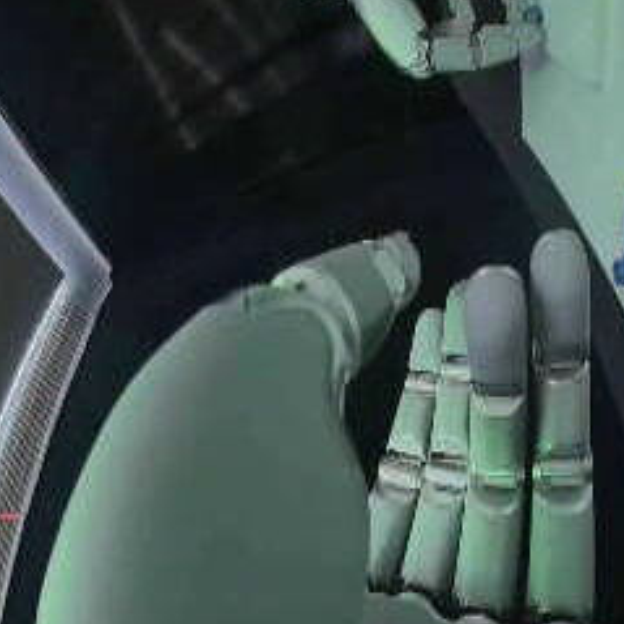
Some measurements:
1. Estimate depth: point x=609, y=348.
About 0.249 m.
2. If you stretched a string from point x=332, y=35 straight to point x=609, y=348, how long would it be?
About 1.110 m.
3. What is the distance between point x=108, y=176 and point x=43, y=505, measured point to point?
About 1.143 m.
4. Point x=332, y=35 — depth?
About 1.043 m.
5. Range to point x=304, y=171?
About 1.280 m.
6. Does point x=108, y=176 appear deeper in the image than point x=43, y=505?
Yes.
